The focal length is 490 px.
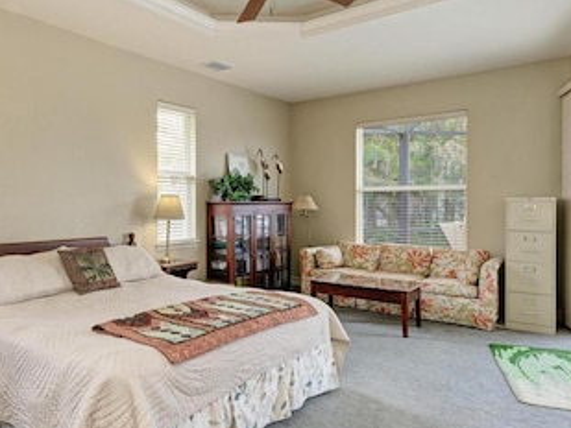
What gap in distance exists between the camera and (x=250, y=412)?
270 cm

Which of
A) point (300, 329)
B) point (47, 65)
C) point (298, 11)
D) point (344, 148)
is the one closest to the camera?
point (300, 329)

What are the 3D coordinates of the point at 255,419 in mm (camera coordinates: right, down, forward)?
(-198, 1138, 2756)

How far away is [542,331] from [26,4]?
5674mm

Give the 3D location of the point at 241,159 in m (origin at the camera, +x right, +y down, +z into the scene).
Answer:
(-0.64, -0.72, 6.33)

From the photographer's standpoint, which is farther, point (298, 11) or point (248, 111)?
point (248, 111)

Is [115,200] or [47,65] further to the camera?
[115,200]

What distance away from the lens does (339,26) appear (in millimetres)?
4422

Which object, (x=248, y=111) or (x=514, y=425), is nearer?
(x=514, y=425)

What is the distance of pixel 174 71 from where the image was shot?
17.1 ft

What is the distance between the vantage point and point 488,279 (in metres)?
5.63

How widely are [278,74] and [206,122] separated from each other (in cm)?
102

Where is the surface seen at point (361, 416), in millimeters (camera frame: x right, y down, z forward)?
(412, 1243, 3223)

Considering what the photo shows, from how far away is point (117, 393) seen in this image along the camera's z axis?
190 cm

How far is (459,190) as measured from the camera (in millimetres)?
6524

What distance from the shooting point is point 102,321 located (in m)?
2.60

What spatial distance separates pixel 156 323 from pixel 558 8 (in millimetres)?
3914

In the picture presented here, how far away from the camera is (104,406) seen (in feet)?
6.22

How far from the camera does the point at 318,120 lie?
726 centimetres

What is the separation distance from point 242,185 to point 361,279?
1.72 m

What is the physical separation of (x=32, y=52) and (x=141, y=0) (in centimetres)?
103

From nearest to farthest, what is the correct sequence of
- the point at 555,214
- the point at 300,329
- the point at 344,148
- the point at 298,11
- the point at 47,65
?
the point at 300,329
the point at 47,65
the point at 298,11
the point at 555,214
the point at 344,148

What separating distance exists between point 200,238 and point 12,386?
11.7ft
